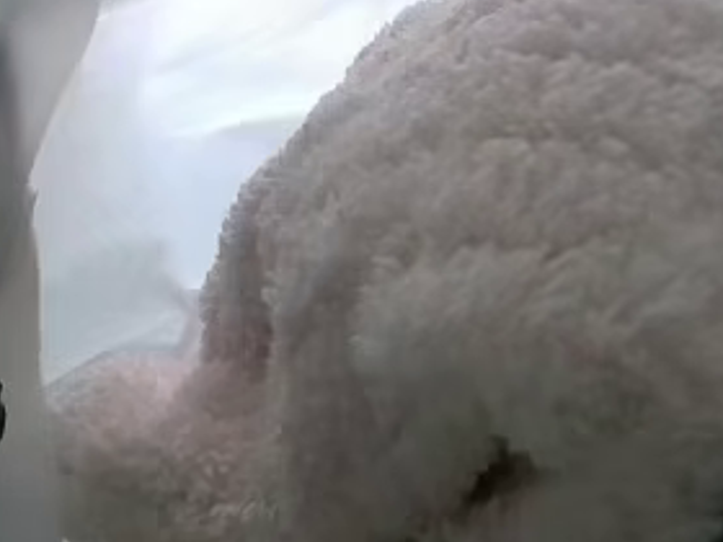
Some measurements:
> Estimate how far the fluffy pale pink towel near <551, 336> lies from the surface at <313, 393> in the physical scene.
2.1 cm
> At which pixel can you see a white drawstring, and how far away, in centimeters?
not in the image
